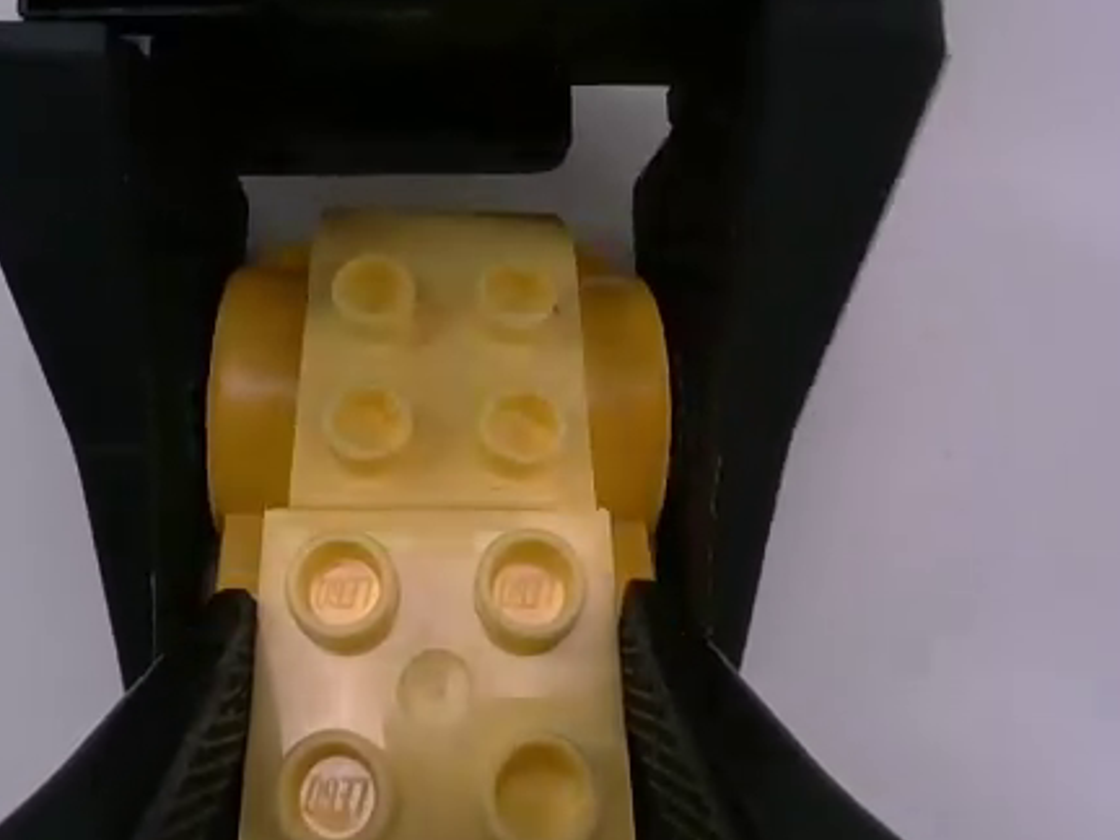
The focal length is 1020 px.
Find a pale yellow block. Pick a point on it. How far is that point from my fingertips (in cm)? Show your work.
Where the fingertips would meet: at (443, 646), depth ≈ 9.5 cm
Pale yellow block: at (436, 742), depth ≈ 8.6 cm
Forward = object depth - fingertip depth = 8.6 - 9.5 = -0.9 cm
Right of the fingertips ≈ -0.1 cm
Down from the fingertips ≈ 0.5 cm
Total distance = √(forward² + right² + down²) = √((-0.9)² + (-0.1)² + 0.5²) = 1.0 cm
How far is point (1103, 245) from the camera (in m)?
0.17
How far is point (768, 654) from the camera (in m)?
0.13
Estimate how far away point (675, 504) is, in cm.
11.7
